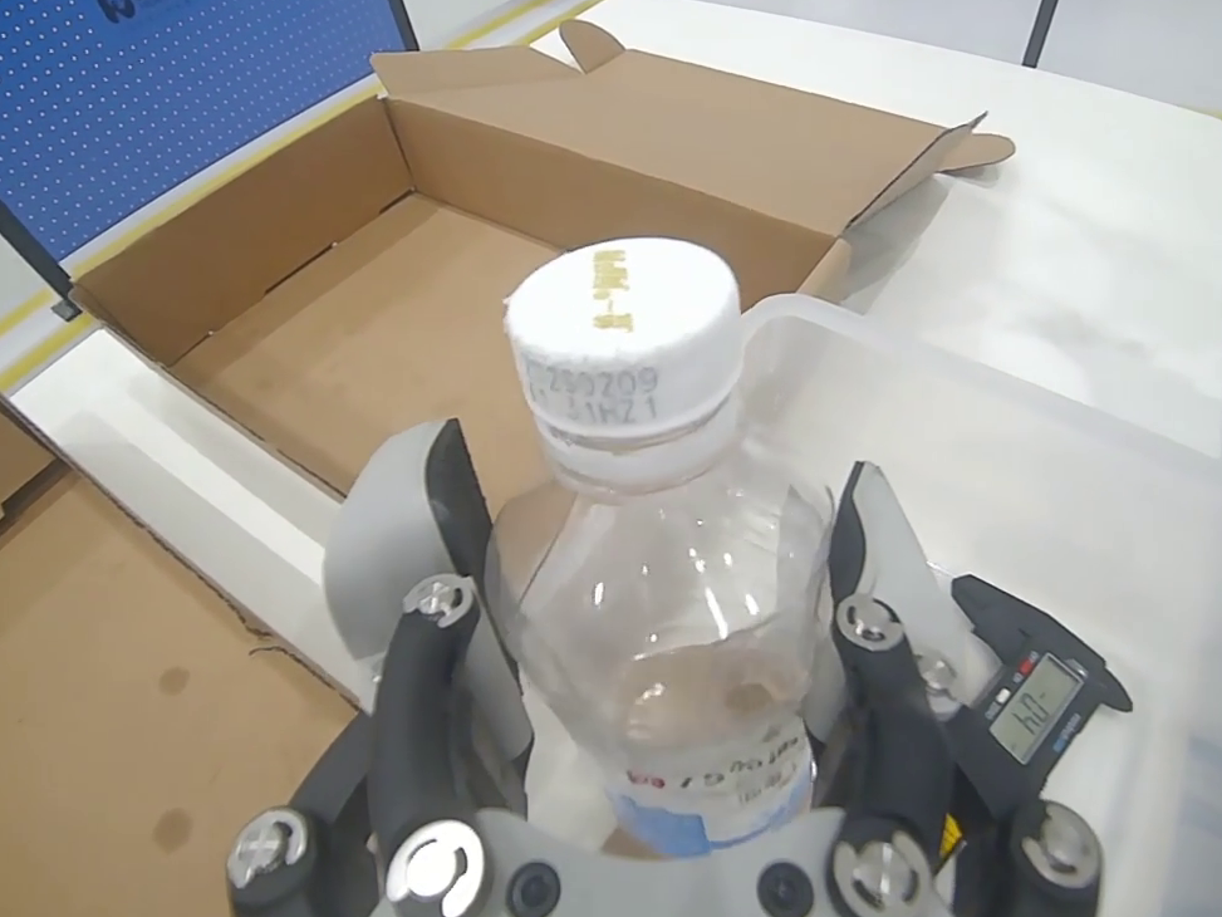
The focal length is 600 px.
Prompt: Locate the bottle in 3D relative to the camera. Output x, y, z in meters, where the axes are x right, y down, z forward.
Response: (0.000, 0.020, 0.102)

